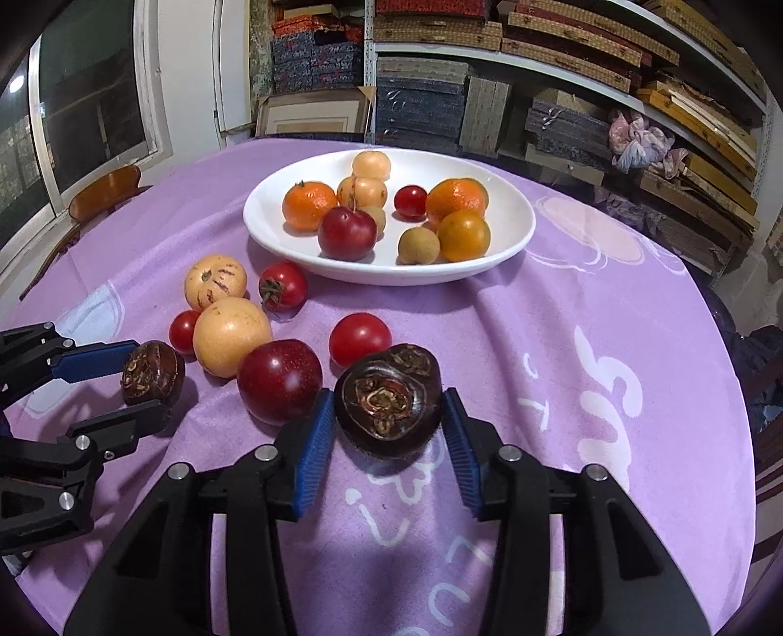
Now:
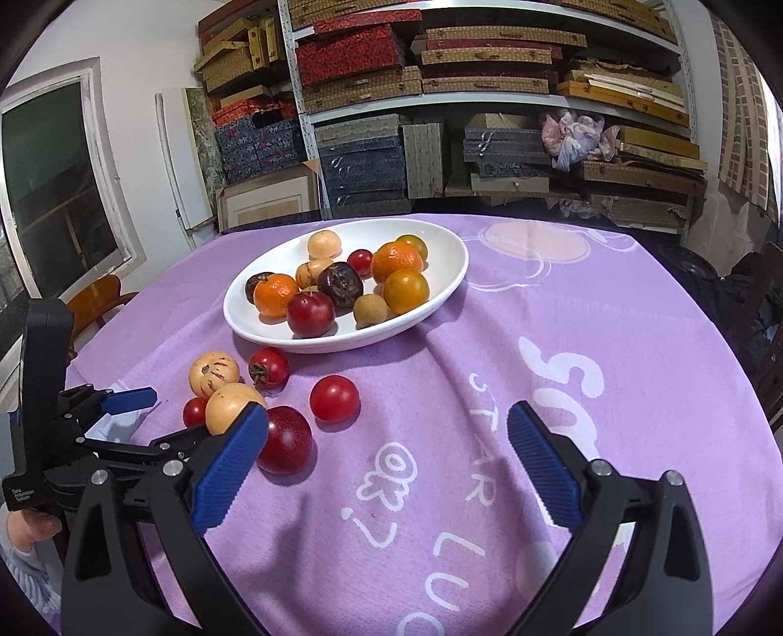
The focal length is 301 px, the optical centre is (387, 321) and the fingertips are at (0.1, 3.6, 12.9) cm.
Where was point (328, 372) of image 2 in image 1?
[354, 306]
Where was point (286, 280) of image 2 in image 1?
[325, 190]
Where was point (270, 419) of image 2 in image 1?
[276, 354]
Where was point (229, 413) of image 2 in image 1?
[223, 336]
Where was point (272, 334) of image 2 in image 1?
[296, 248]
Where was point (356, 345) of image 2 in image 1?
[394, 283]
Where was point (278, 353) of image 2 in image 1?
[298, 271]
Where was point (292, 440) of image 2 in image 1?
[298, 386]
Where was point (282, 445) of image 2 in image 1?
[283, 391]
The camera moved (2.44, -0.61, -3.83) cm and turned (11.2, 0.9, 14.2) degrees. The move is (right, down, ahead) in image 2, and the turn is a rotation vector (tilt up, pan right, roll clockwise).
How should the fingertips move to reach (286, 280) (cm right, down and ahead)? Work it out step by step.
In image 1: (325, 190)
Lens distortion: too large to triangulate
Depth by eye ~ 27.8 cm
Right of the camera ~ -9.8 cm
Down from the camera ~ -4.0 cm
From the fingertips = (right, down, depth) - fingertips = (-9.8, -4.0, 27.8) - (0.1, 3.6, 12.9) = (-9.9, -7.6, 14.9) cm
Between the fingers? no
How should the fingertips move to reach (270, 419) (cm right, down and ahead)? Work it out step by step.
In image 1: (276, 354)
Lens distortion: too large to triangulate
Depth by eye ~ 15.4 cm
Right of the camera ~ -6.6 cm
Down from the camera ~ 5.5 cm
From the fingertips = (right, down, depth) - fingertips = (-6.6, 5.5, 15.4) - (0.1, 3.6, 12.9) = (-6.7, 1.9, 2.5) cm
Between the fingers? no
